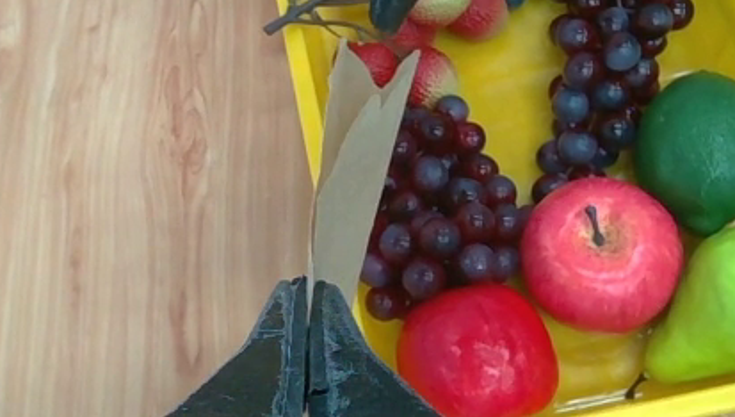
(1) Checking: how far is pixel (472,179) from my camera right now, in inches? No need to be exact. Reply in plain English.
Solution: Pixel (472,179) has a depth from the camera of 17 in.
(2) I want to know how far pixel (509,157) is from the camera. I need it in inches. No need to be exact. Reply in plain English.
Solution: Pixel (509,157) has a depth from the camera of 18 in.
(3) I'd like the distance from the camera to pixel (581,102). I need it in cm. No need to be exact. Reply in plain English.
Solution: Pixel (581,102) lies at roughly 42 cm from the camera.
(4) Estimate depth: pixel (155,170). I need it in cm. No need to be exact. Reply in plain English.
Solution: The z-distance from the camera to pixel (155,170) is 50 cm.
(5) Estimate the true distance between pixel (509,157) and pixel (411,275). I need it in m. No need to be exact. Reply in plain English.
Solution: distance from pixel (509,157) to pixel (411,275) is roughly 0.12 m
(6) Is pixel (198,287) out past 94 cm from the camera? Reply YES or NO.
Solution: NO
